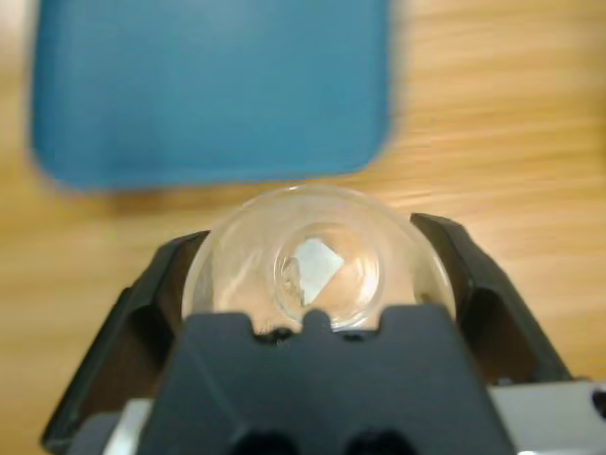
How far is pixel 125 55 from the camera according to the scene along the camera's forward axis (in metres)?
0.208

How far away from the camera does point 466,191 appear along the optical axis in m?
0.196

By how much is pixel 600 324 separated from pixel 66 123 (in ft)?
1.312

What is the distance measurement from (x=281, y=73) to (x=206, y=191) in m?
0.094

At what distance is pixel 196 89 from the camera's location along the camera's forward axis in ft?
0.671

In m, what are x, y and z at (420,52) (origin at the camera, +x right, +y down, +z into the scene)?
(0.079, -0.117, 0.198)

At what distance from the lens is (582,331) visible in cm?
19.0

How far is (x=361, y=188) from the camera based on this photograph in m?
0.199

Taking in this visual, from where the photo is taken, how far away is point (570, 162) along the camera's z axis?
19.3 centimetres

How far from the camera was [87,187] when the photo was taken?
0.208m

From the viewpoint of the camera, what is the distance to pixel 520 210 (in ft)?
0.637

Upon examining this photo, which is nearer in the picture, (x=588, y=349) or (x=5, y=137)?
(x=588, y=349)

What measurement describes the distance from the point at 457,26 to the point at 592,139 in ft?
0.394

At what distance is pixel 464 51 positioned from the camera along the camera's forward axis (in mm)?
197

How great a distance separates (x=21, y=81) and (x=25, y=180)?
0.234ft

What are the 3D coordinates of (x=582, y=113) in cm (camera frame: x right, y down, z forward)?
(19.1, -7.8, 19.2)

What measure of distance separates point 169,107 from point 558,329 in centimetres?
30.9

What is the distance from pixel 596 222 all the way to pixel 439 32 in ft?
0.554

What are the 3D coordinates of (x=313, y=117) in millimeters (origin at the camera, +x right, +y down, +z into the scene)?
(7, -73, 199)
